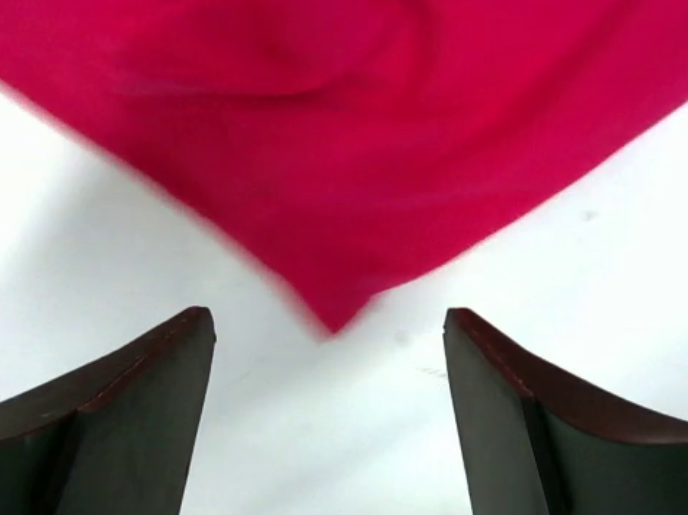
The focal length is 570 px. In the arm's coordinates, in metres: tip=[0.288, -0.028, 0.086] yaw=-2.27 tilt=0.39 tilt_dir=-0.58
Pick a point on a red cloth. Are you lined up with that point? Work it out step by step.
Red cloth: at (362, 83)
Where the gripper would land: (344, 202)
Error right in the image ≈ 0.007 m
Error up in the image ≈ 0.045 m
Image right, in the arm's axes = (cos(yaw), sin(yaw)) = (cos(-2.27), sin(-2.27)) = (-0.644, -0.765)
Image up, in the arm's axes = (-sin(yaw), cos(yaw)) = (0.765, -0.644)
Move = error right * image right + error up * image up = 0.007 * (-0.644, -0.765) + 0.045 * (0.765, -0.644) = (0.030, -0.034) m
Goal = tip + move = (0.288, -0.028) + (0.030, -0.034) = (0.318, -0.062) m
Distance to move = sqrt(0.030^2 + (-0.034)^2) = 0.045 m
Lined up (within 0.02 m)? 0.045 >= 0.02, so no
